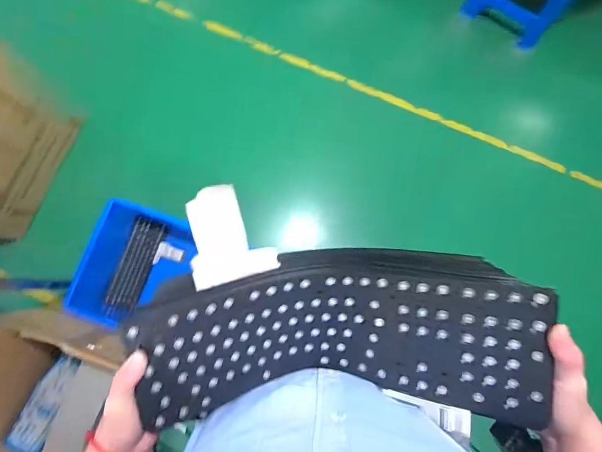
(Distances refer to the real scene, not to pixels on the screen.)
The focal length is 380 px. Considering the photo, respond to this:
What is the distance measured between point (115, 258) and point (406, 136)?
4.933 ft

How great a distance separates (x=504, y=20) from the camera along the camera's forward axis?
6.601ft

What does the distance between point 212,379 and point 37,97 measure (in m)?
1.43

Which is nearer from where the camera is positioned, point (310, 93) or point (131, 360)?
point (131, 360)

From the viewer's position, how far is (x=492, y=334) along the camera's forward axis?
1.144 ft

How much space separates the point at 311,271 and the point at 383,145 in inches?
68.72

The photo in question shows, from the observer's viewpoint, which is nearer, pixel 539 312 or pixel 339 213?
pixel 539 312

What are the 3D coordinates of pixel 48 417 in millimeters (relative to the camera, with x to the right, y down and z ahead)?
(-908, 687, 1356)

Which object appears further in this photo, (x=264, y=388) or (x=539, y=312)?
(x=264, y=388)

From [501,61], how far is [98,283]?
242.9 cm

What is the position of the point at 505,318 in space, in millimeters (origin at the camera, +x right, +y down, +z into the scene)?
(186, 84, 343)

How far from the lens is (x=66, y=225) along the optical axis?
1.82m

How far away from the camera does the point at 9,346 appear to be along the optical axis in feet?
3.59

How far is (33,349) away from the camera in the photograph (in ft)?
3.99

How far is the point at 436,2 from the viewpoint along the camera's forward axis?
238.7 cm

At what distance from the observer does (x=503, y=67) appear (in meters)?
2.28

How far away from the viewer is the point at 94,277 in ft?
4.48

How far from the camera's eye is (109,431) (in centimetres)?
37.4

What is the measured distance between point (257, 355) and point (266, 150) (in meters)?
1.93

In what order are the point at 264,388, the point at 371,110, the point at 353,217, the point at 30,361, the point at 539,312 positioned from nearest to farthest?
the point at 539,312
the point at 264,388
the point at 30,361
the point at 371,110
the point at 353,217

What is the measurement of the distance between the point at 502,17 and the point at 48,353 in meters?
2.58

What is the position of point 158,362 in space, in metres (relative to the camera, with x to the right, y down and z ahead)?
(-0.143, 0.137, 0.379)

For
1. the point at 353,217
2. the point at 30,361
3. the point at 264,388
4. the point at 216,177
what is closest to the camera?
the point at 264,388
